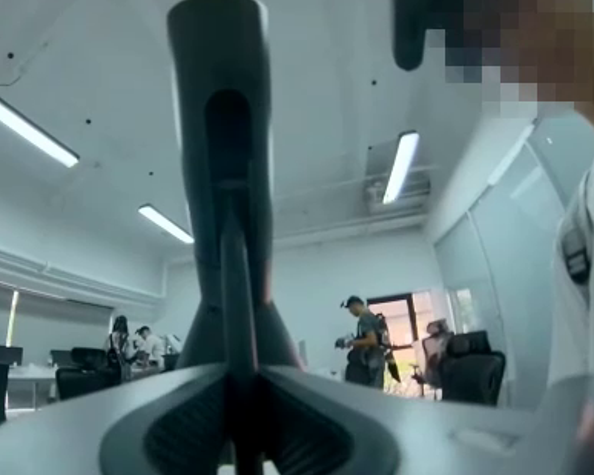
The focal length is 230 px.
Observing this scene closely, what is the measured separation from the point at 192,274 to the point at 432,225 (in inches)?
171.67

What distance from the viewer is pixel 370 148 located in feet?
11.068

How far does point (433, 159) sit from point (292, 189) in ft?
7.078

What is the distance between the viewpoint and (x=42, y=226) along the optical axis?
6.324ft

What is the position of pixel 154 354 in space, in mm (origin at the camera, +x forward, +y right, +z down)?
(2878, -2162, 1856)

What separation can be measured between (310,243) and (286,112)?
232.5 centimetres

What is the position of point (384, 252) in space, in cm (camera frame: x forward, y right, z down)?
(403.9, 151.2, 25.0)

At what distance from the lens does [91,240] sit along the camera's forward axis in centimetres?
272.1

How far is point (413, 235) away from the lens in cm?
406.7

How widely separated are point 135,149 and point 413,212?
4258 mm

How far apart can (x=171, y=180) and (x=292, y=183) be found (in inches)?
73.01

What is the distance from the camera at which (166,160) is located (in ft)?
8.687

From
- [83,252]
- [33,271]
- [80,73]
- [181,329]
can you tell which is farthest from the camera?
[181,329]

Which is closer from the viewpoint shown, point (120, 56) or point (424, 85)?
point (120, 56)

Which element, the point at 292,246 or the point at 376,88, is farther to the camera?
the point at 292,246

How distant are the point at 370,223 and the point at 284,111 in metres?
2.231

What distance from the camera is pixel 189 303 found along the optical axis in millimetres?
3993

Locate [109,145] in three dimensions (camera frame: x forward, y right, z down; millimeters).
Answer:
(2126, -2191, -1198)

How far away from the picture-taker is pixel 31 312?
1.771 m

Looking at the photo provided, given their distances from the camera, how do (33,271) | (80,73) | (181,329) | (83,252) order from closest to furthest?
(80,73), (33,271), (83,252), (181,329)

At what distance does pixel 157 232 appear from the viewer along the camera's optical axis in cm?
388.0

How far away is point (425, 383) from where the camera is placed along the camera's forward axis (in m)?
2.672

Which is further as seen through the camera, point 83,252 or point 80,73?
point 83,252
